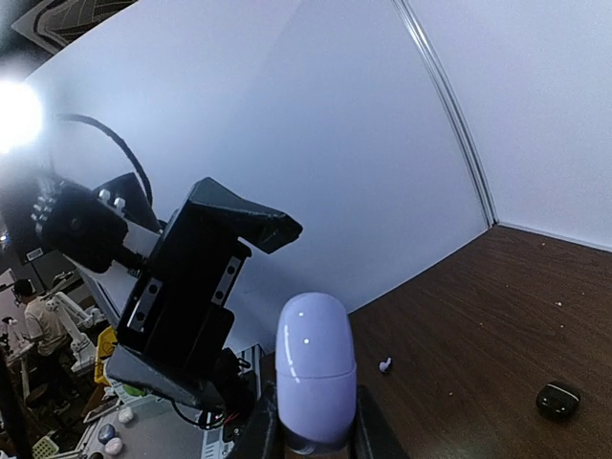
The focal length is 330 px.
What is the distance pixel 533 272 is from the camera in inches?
20.70

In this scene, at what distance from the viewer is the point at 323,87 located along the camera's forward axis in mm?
713

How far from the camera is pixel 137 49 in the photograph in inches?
24.25

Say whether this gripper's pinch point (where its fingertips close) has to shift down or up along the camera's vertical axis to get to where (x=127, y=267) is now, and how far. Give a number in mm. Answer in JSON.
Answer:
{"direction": "up", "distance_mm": 30}

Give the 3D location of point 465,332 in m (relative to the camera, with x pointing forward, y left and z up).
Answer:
(0.489, -0.262, -0.178)

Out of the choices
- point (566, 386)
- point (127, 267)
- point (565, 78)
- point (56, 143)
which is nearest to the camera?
point (127, 267)

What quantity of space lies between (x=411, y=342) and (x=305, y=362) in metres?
0.531

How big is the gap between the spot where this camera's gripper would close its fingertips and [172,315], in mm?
131

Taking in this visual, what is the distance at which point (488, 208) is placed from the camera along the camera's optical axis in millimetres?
818

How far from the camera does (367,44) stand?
0.715m

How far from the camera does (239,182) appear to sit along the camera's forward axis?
0.710 metres

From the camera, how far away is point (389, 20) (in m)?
0.714

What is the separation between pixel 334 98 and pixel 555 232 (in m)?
0.610

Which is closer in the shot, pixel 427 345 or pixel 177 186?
pixel 427 345

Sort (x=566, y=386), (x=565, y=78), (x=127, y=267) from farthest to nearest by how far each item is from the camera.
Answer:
(x=565, y=78) > (x=566, y=386) > (x=127, y=267)

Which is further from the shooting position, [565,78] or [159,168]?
[159,168]

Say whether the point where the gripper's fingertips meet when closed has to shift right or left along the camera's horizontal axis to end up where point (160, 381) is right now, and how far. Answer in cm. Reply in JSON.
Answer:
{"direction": "left", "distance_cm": 7.3}

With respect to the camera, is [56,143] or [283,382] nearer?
[283,382]

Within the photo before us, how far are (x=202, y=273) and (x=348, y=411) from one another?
0.155 metres

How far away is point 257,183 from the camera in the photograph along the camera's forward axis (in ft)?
2.355

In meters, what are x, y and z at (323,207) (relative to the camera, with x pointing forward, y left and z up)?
(0.752, -0.030, 0.047)

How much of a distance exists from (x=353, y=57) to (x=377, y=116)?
15.8cm

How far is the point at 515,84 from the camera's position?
1.750ft

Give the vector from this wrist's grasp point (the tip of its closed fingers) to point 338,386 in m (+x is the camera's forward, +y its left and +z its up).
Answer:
(-0.024, -0.005, 0.018)

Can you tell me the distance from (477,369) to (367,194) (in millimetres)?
477

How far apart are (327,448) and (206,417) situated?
0.633 meters

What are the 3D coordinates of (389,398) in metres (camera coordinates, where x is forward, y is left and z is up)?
(0.437, -0.120, -0.259)
